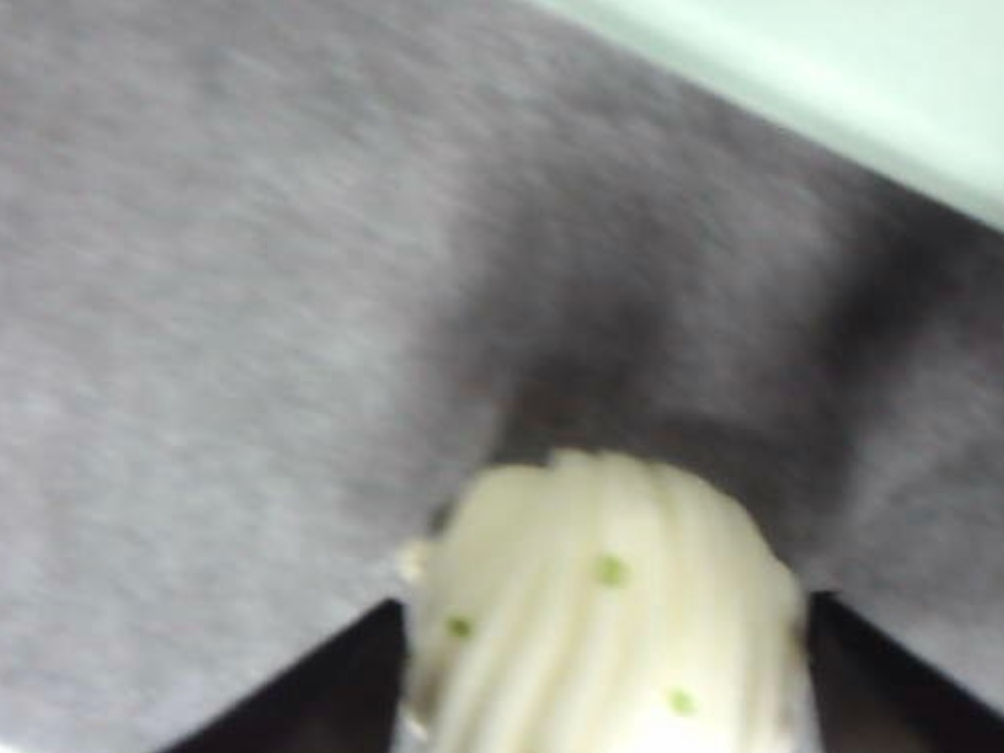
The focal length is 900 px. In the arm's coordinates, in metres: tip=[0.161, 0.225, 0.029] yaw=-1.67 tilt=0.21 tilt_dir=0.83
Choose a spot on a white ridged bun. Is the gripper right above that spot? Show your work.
White ridged bun: at (605, 690)
Going straight down, the gripper lands at: (609, 627)
Offset right in the image ≈ 0.004 m
Offset up in the image ≈ 0.005 m (measured parallel to the ground, though from here the point appears below the landing spot)
Image right, in the arm's axes = (cos(yaw), sin(yaw)) = (cos(-1.67), sin(-1.67)) = (-0.099, -0.995)
Image up, in the arm's axes = (-sin(yaw), cos(yaw)) = (0.995, -0.099)
Move = offset right × image right + offset up × image up = 0.004 × (-0.099, -0.995) + 0.005 × (0.995, -0.099) = (0.005, -0.004) m
Goal = tip + move = (0.161, 0.225) + (0.005, -0.004) = (0.166, 0.221) m
Distance to move = √(0.005² + (-0.004)²) = 0.006 m
Lined up (within 0.02 m)? 0.006 < 0.02, so yes
